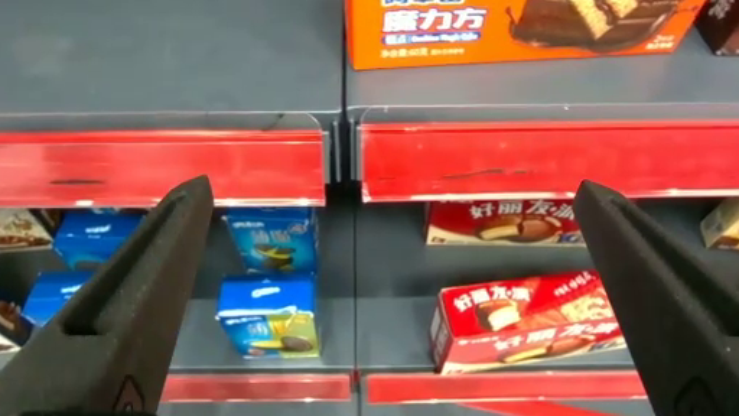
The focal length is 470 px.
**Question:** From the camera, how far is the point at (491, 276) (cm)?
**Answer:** Approx. 62.6 centimetres.

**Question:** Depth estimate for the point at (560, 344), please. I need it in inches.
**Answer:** Approx. 20.9 inches.

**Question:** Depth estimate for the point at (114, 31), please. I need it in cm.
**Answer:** Approx. 27.3 centimetres.

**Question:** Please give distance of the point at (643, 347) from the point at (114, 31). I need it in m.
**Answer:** Approx. 0.302 metres.

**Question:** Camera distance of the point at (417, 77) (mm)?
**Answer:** Approx. 248 millimetres.

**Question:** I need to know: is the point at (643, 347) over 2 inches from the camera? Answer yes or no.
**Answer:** Yes.

